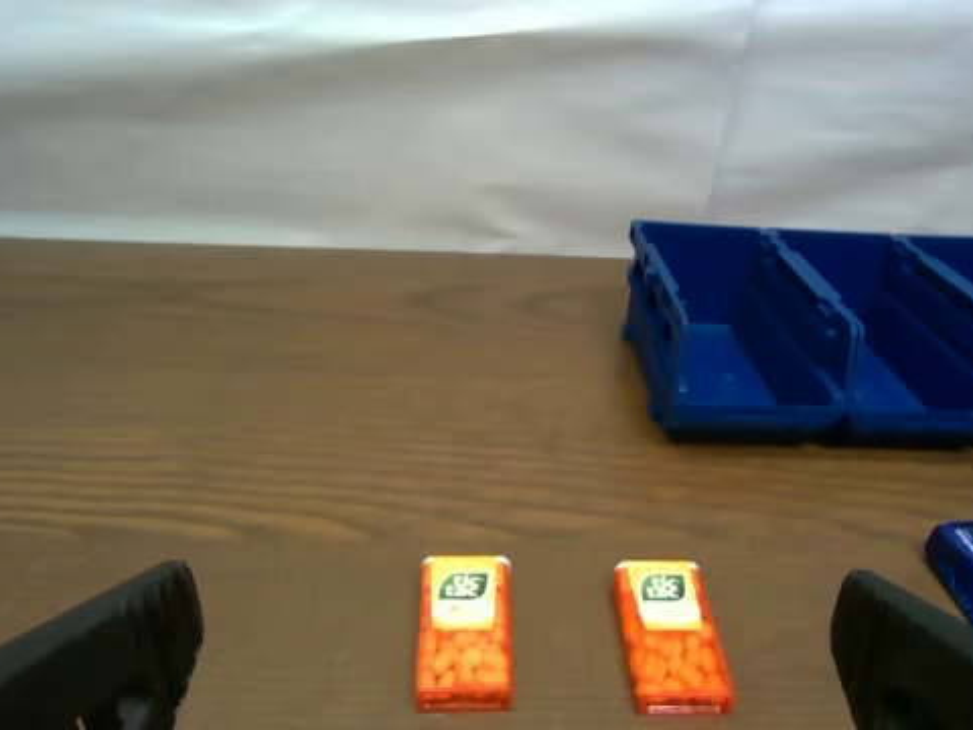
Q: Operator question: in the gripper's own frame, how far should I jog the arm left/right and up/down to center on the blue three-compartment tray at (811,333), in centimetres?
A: 16.5 right, 8.3 down
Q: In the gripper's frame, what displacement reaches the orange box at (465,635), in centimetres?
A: 2.3 left, 14.2 down, 11.7 forward
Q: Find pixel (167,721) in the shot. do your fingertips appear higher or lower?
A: Higher
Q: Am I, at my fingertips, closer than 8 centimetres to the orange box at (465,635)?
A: No
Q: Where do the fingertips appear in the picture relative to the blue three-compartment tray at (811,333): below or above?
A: Below
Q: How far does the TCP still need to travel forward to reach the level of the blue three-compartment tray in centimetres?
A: 29.9
